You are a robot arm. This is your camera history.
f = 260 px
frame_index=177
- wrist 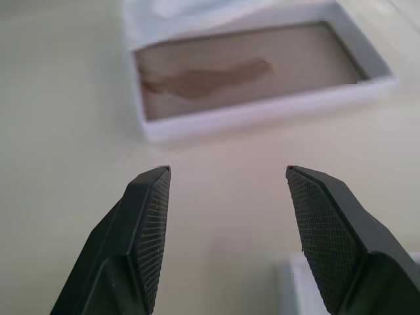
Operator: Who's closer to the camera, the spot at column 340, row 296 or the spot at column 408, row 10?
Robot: The spot at column 340, row 296, by the look of it.
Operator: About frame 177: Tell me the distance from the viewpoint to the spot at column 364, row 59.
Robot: Depth: 21.8 cm.
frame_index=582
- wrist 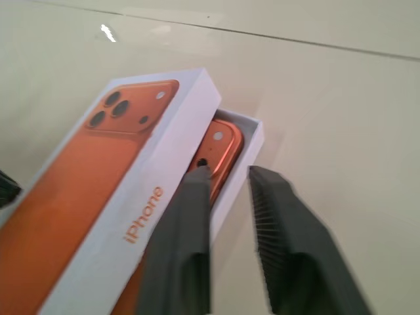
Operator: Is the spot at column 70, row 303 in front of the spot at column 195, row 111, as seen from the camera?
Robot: Yes.
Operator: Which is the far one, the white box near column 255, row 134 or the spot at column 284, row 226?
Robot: My answer is the white box near column 255, row 134.
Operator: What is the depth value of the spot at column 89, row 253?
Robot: Maybe 10.9 cm.
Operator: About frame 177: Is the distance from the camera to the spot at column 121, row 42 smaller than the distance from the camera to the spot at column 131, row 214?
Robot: No.
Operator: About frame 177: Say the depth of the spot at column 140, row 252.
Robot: Its depth is about 6.2 cm.
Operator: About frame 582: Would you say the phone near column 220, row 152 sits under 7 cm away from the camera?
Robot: No.
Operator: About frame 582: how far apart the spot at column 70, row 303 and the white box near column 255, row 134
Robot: My estimate is 12.1 cm.
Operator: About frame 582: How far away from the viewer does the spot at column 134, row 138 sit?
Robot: Around 14.4 cm.
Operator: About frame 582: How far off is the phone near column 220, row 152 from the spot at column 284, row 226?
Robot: They're about 8.5 cm apart.
